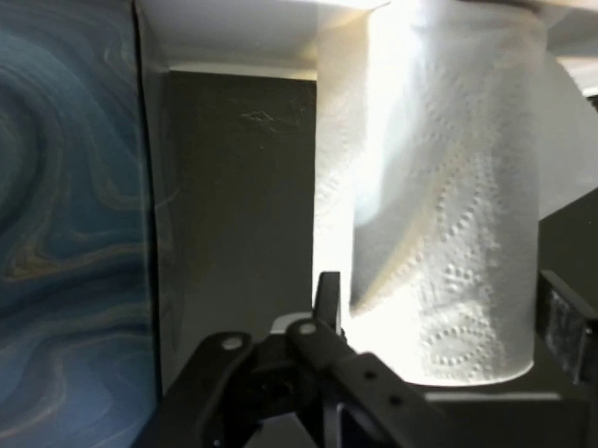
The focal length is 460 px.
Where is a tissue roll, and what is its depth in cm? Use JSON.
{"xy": [439, 126], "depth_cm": 12.8}
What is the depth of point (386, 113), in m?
0.136
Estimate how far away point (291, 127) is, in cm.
27.0
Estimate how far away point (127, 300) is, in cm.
13.0
